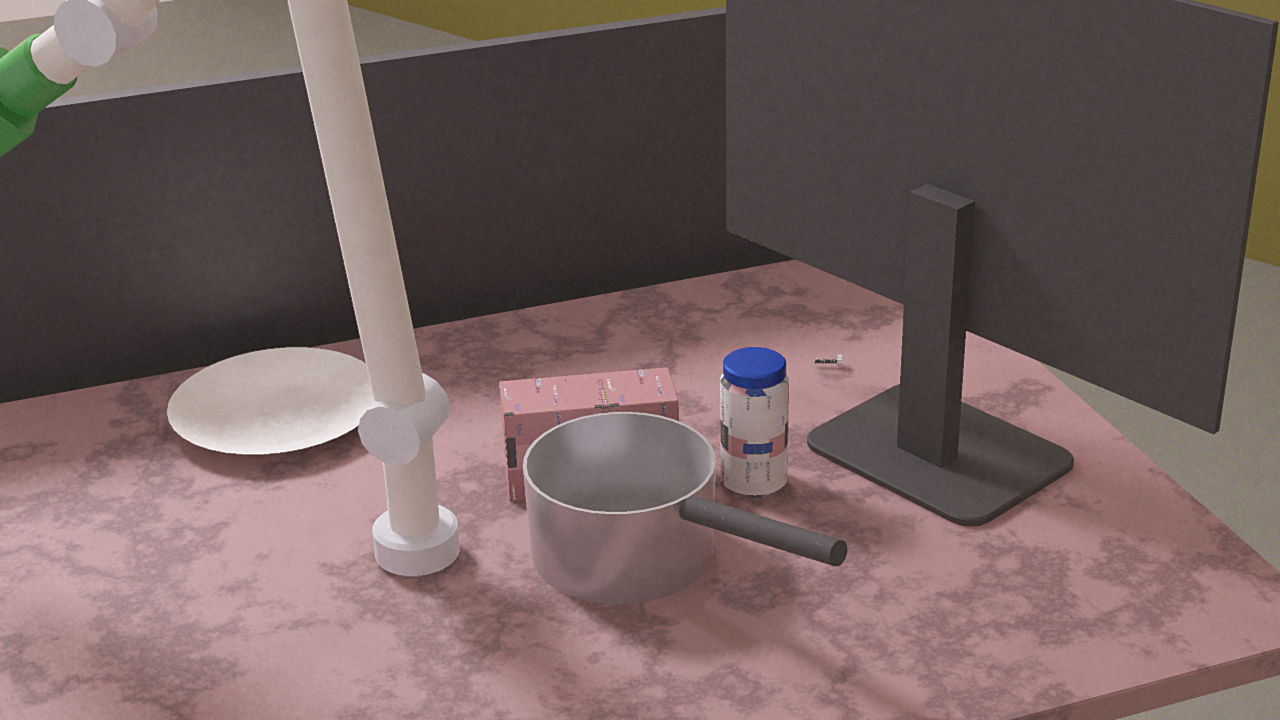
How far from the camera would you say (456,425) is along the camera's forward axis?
1902 millimetres

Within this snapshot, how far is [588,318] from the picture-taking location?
6.891 feet

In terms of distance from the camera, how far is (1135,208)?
1.549 metres

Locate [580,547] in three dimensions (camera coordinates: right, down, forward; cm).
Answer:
(-5.1, 16.0, 160.7)

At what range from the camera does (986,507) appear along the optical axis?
173.0 centimetres

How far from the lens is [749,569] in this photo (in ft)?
5.478

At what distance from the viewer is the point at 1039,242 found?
1638 mm

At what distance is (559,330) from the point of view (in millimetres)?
2077

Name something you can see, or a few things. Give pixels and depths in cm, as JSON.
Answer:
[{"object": "monitor", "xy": [1005, 205], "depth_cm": 165.2}, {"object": "pot", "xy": [636, 479], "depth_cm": 175.8}]

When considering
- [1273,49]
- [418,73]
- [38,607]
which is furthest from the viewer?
[418,73]

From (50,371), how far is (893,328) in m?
0.909

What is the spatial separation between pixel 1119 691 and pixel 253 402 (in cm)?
92.5

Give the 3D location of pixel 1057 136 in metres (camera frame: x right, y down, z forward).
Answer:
(0.352, -0.188, 1.583)

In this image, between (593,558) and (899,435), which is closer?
(593,558)

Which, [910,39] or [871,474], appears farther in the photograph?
[871,474]

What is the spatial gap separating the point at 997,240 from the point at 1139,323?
15.5 centimetres

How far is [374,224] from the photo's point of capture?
1530 millimetres

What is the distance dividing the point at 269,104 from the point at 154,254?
20.2cm
